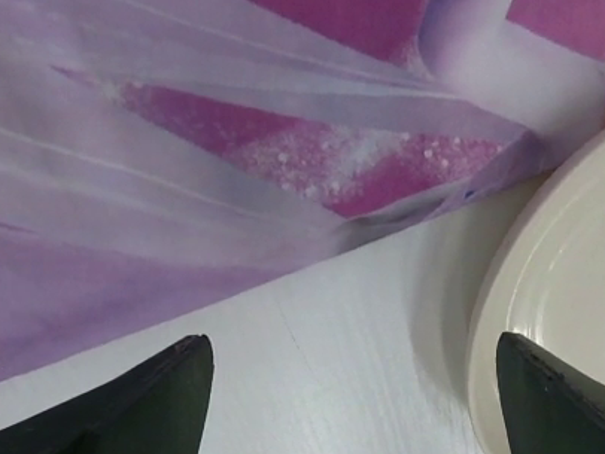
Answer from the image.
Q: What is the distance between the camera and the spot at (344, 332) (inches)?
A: About 8.6in.
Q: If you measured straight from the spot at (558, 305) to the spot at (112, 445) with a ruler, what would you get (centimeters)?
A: Looks like 19.7cm.
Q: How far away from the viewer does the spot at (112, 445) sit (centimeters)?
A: I'd estimate 9.0cm.
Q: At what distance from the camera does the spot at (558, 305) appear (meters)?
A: 0.233m from the camera.
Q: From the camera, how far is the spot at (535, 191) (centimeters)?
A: 20.9cm or so.
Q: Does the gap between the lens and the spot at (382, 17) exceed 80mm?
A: yes
